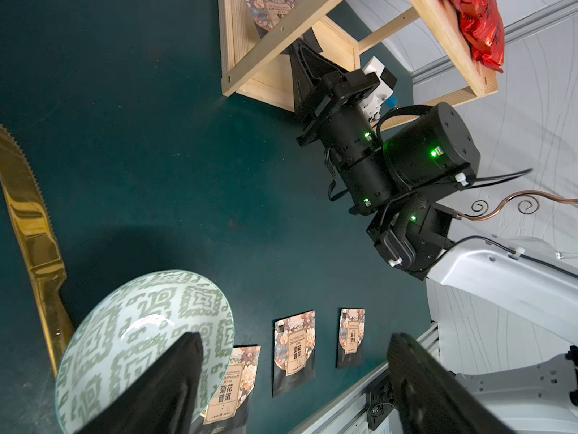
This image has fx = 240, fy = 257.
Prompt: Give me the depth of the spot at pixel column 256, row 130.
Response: 32.8 centimeters

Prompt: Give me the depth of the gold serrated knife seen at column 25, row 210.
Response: 18.3 centimeters

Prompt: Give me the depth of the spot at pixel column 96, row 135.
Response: 21.4 centimeters

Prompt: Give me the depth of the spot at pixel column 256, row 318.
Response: 31.0 centimeters

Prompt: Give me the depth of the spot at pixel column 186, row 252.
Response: 25.8 centimeters

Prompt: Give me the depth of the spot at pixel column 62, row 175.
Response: 19.9 centimeters

